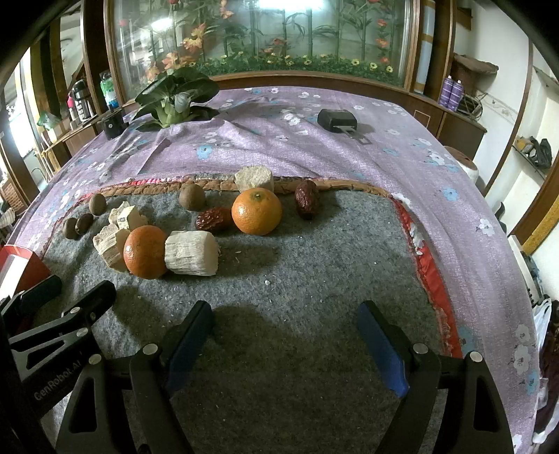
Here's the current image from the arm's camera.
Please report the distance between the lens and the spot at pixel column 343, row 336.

~106 millimeters.

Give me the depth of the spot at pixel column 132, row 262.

~108 millimeters.

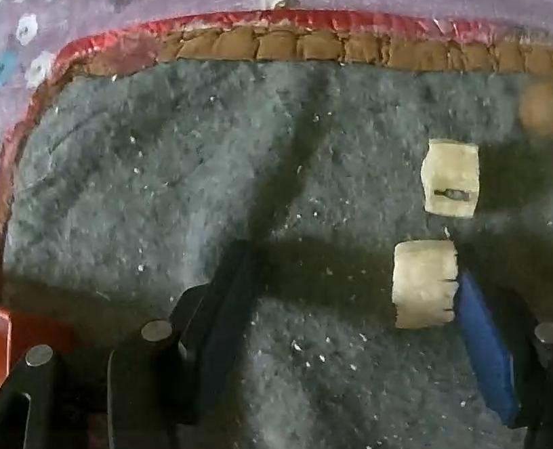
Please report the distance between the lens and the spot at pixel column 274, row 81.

~137 millimeters.

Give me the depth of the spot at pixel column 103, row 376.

~80 millimeters.

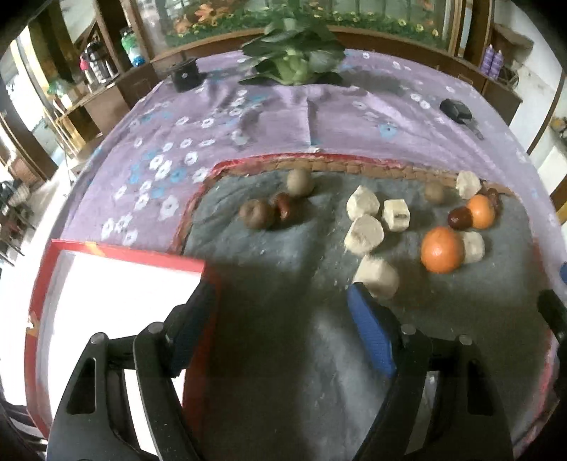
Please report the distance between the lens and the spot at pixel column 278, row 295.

~139 millimeters.

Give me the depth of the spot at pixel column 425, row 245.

~127 millimeters.

